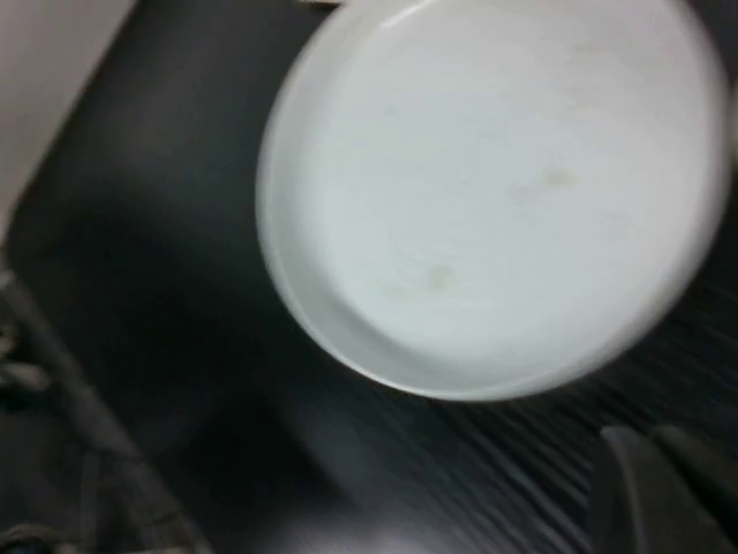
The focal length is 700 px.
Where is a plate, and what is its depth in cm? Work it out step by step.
Position in the image: (490, 189)
Edges: (257, 199), (723, 199)
Size in pixels = 723 - 257 = 466 px
Actual size ≈ 18.8 cm
Depth = focal length * actual size / size in pixels = 700 * 18.8 / 466 = 28.2 cm
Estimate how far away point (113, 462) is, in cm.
36.3
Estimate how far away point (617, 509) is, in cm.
10.2
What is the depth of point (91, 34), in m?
0.438
